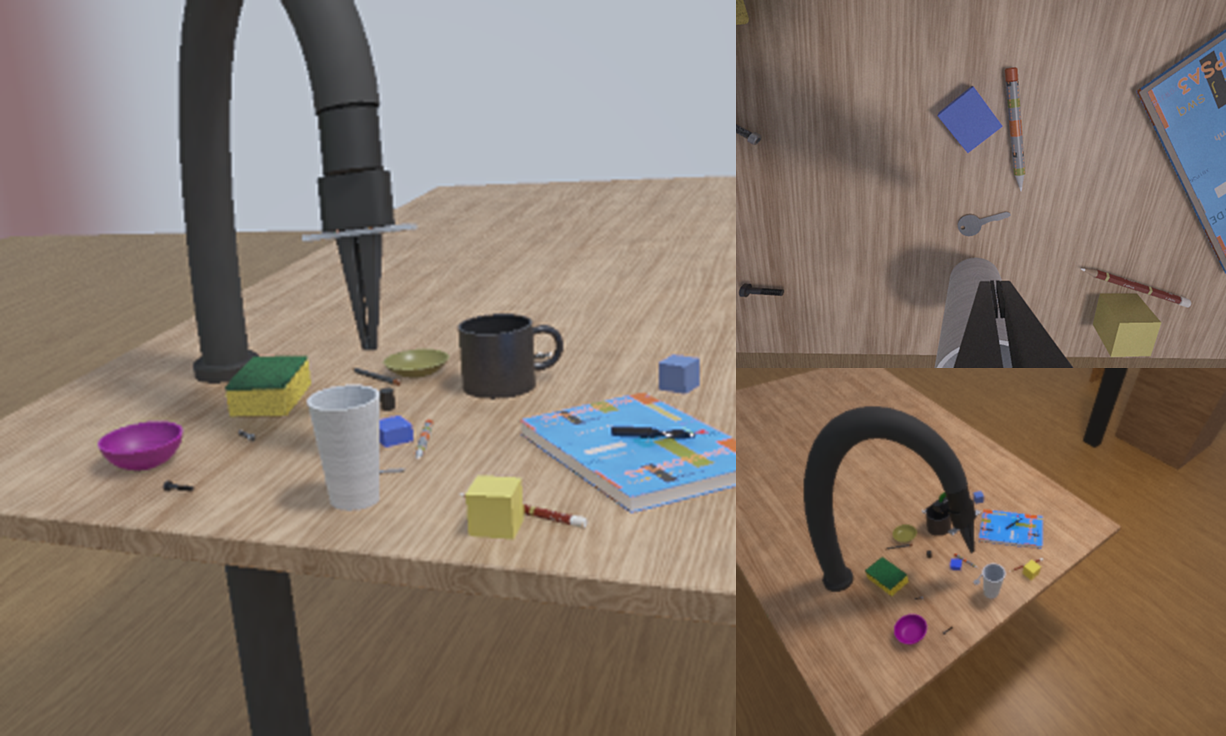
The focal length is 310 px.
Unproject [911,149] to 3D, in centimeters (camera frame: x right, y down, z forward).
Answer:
(-5.6, -2.7, 25.0)

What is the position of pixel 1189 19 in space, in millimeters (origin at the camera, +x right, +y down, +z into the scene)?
(158, -125, 236)

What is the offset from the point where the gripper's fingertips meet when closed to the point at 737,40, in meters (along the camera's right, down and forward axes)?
(-0.175, -0.149, 0.061)

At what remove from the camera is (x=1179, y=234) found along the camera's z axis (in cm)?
30.1

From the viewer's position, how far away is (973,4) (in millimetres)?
220

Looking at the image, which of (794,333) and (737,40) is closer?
(737,40)

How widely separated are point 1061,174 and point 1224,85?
5.49 inches

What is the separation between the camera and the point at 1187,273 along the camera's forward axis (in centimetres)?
31.7

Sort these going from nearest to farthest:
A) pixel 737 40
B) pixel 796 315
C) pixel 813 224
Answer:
pixel 737 40, pixel 813 224, pixel 796 315

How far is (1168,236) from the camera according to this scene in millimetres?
300

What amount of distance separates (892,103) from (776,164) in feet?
0.34

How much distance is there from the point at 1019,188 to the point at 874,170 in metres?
0.12

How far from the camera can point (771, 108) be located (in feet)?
0.76

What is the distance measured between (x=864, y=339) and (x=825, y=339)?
0.119 ft

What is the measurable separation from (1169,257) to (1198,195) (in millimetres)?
74

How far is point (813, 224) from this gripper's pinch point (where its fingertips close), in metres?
0.19

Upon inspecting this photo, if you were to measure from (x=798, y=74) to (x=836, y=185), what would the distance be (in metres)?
0.09

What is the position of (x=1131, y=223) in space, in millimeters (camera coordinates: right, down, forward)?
(142, 37, 292)

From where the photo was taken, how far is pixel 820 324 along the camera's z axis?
0.30 m

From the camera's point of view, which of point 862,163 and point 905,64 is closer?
point 905,64

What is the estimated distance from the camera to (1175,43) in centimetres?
24.1

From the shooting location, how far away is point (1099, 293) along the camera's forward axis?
0.32 meters

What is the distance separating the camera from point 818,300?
290 mm

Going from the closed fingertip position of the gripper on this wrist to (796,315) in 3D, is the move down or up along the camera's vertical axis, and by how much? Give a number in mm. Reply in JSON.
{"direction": "down", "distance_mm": 75}

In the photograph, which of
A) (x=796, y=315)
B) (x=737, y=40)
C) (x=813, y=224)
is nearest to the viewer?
(x=737, y=40)

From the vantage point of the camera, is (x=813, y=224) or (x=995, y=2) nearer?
(x=995, y=2)
